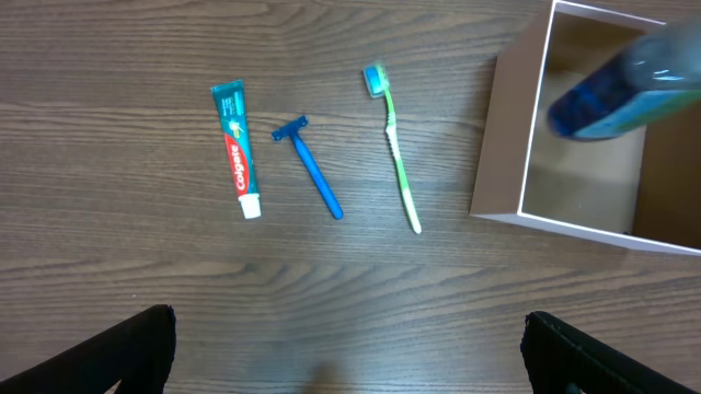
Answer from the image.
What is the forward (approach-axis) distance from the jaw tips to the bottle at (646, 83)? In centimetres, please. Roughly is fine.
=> 17 cm
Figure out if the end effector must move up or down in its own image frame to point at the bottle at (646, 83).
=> Up
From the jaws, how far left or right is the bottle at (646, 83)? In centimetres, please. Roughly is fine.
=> Right by 19 cm
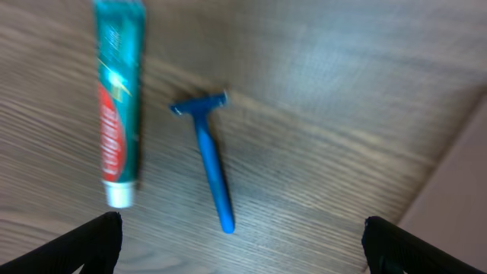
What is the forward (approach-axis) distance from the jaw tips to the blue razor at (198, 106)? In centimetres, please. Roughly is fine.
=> 10 cm
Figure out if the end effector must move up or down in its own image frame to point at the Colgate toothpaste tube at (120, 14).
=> Up
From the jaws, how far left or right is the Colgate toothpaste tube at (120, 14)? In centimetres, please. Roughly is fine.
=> Left by 8 cm
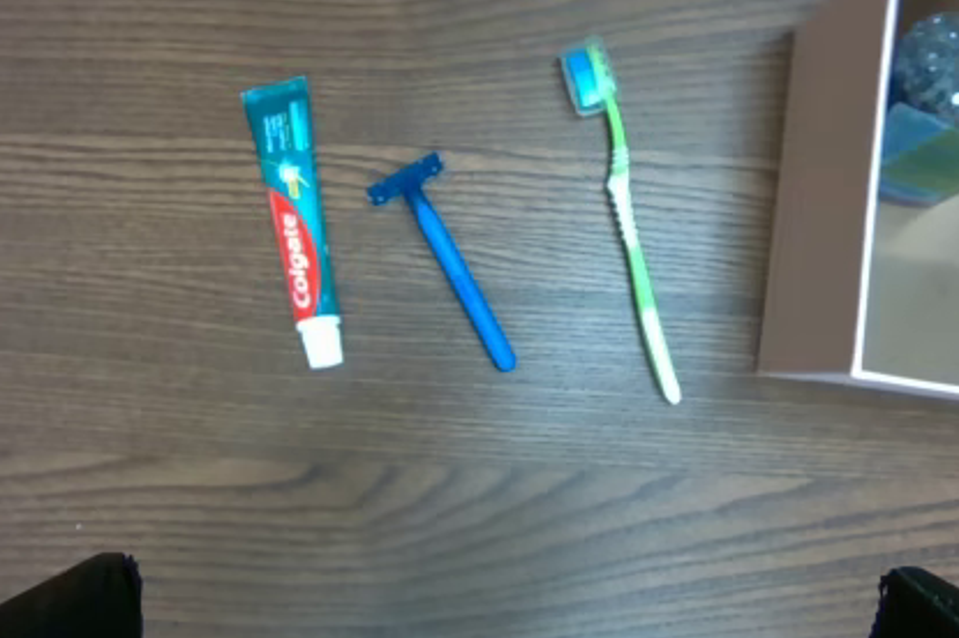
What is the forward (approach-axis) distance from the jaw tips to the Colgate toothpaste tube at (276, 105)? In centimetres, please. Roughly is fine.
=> 32 cm
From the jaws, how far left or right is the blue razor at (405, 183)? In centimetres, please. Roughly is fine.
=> Left by 5 cm
